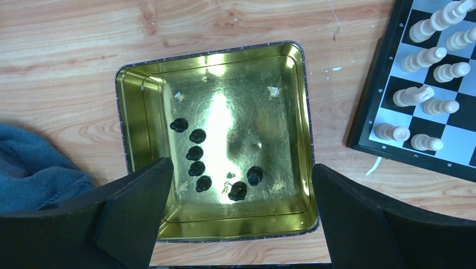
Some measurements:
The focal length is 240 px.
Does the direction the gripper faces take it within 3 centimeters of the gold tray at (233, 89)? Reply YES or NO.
NO
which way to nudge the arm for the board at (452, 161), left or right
right
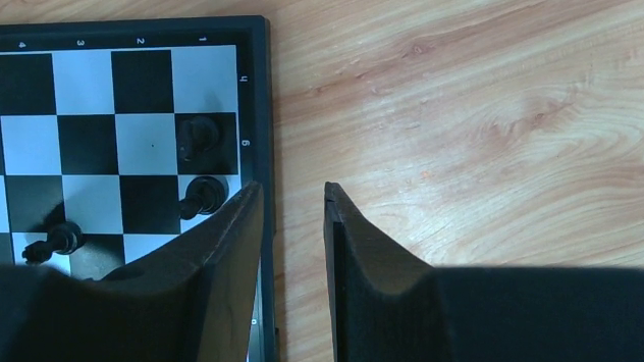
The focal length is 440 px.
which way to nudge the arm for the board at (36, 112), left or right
left
